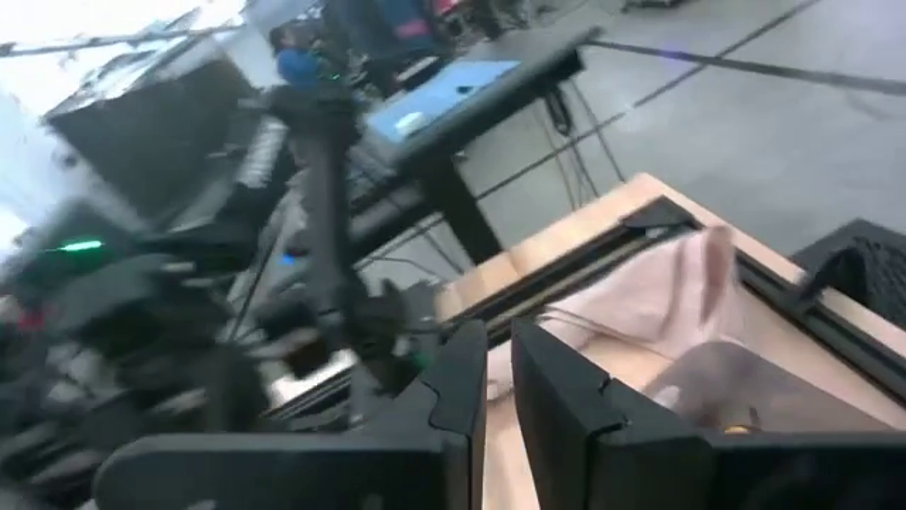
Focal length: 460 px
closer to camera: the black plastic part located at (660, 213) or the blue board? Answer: The black plastic part.
